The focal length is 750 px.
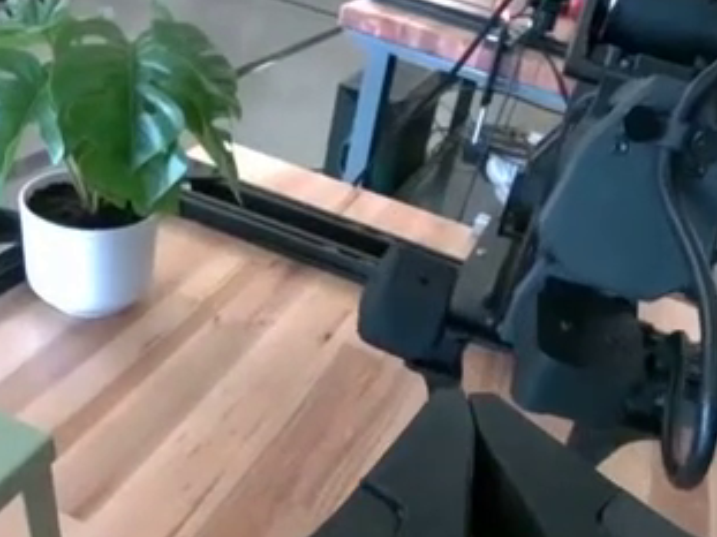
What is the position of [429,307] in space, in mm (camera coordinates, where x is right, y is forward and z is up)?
(35, 358, -19)

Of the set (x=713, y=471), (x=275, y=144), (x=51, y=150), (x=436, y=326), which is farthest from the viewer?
(x=275, y=144)

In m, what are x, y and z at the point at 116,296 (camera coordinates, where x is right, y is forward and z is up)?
(-0.178, 0.560, -0.021)

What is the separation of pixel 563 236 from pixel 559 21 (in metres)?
1.536

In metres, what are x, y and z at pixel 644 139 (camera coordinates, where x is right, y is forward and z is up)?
(0.099, 0.256, 0.045)

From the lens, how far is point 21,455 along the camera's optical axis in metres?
0.262

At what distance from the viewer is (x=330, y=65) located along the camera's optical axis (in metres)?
4.006

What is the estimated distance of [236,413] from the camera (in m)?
0.513

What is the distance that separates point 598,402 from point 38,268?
41.8 cm

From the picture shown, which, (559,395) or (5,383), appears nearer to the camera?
(559,395)

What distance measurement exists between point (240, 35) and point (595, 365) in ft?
13.442

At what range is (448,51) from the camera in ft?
5.310

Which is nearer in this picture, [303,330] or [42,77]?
[42,77]

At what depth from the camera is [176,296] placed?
62.0cm

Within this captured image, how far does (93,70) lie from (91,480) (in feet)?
0.787

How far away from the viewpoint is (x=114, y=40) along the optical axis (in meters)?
0.454

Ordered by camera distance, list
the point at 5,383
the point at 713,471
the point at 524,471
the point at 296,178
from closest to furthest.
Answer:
the point at 524,471, the point at 5,383, the point at 713,471, the point at 296,178

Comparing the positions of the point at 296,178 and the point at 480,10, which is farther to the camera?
the point at 480,10

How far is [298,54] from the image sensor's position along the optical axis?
4.106 meters

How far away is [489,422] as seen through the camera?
9.2cm

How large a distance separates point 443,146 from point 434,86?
436 millimetres

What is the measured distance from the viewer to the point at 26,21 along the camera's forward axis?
1.568ft

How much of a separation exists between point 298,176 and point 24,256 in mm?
351
